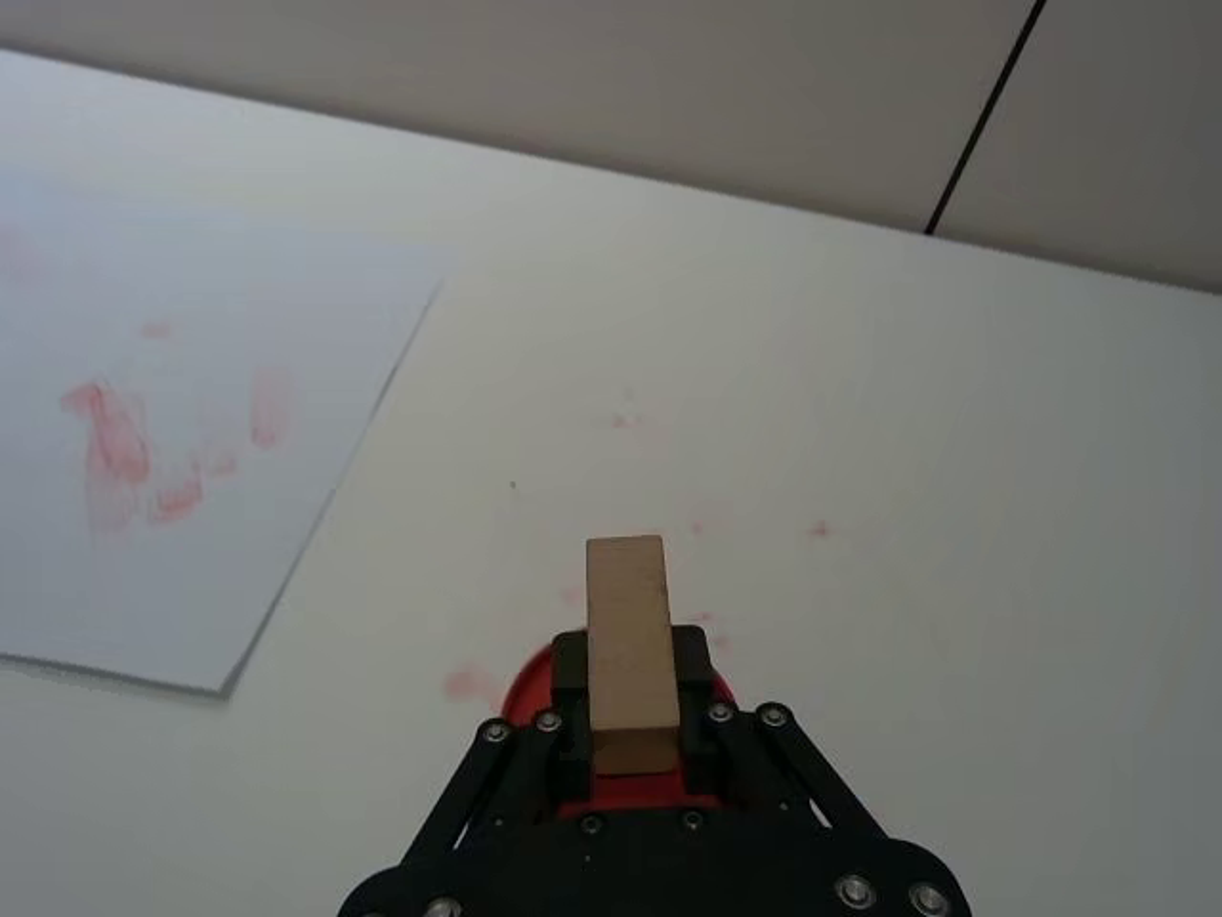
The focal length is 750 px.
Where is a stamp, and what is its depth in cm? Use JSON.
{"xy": [631, 640], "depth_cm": 15.7}
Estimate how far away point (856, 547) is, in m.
0.272
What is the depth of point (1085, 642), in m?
0.262
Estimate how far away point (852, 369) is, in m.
0.327
